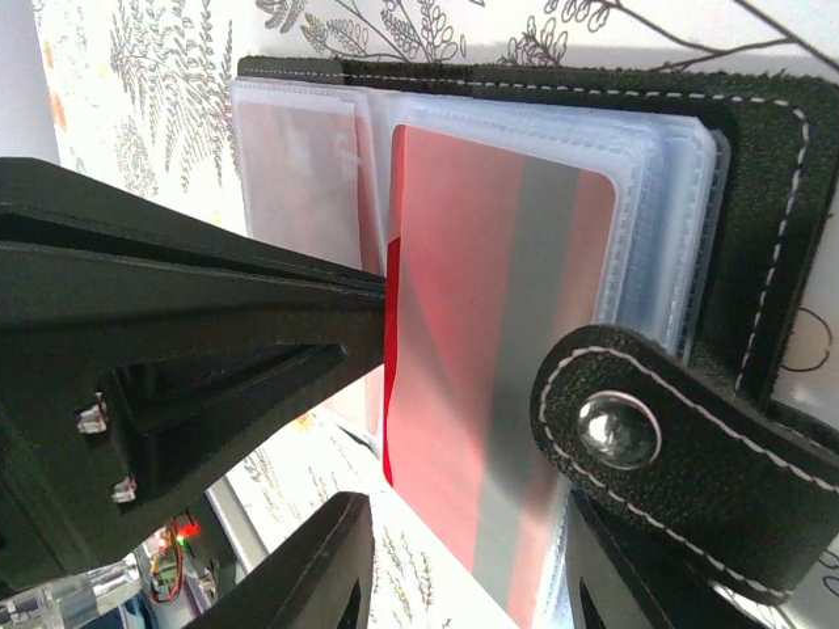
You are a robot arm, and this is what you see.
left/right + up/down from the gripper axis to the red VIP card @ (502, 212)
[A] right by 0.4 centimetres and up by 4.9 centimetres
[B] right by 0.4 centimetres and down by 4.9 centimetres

[A] right by 0.4 centimetres and up by 4.9 centimetres

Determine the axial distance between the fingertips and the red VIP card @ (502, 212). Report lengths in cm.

1.6 centimetres.

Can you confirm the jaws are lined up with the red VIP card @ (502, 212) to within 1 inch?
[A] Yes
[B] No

[B] No

